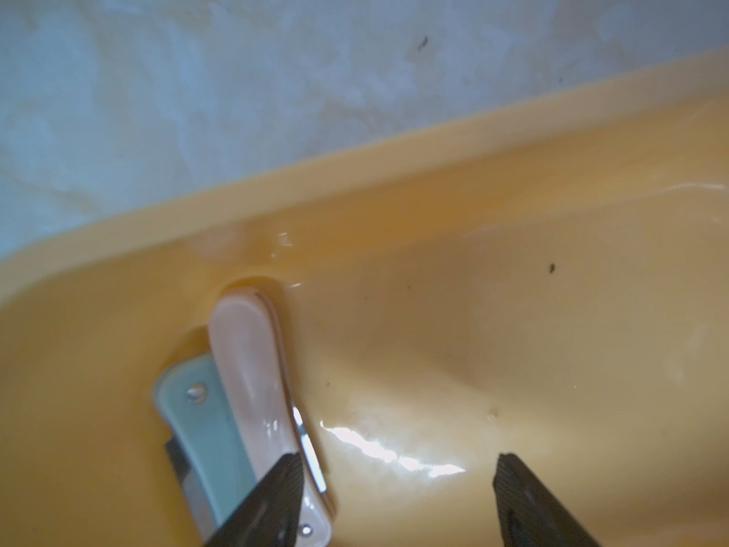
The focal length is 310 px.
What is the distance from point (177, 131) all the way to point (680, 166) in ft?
0.551

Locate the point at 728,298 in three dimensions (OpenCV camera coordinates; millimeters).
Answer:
(131, 8, 100)

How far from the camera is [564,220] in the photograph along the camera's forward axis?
0.100m

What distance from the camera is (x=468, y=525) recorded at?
11.7 centimetres

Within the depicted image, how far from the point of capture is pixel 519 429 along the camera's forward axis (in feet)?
0.364

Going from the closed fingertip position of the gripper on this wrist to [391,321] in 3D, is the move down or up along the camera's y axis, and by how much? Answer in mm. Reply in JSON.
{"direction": "up", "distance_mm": 38}

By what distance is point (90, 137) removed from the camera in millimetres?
110

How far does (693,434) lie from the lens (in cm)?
10.6

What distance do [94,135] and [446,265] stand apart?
0.406 ft

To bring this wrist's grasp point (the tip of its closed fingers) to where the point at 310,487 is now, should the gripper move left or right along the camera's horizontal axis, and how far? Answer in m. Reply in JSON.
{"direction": "left", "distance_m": 0.027}

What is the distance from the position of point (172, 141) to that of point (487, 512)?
17.2cm

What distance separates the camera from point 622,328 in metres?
0.103

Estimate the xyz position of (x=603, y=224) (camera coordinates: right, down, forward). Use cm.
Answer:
(8.2, -1.6, 9.9)

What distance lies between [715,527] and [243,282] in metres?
0.206

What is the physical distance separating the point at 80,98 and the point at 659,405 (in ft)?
0.741

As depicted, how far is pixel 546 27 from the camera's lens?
95 mm

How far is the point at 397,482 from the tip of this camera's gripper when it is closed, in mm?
33

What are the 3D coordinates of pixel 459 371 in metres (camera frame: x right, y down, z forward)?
(0.035, 0.034, 0.109)

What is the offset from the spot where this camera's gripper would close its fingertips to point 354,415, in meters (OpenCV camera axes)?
(-0.011, -0.004, 0.021)

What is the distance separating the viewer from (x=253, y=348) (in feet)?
0.343

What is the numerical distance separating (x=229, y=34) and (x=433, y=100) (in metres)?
0.067

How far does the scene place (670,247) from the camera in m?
0.099
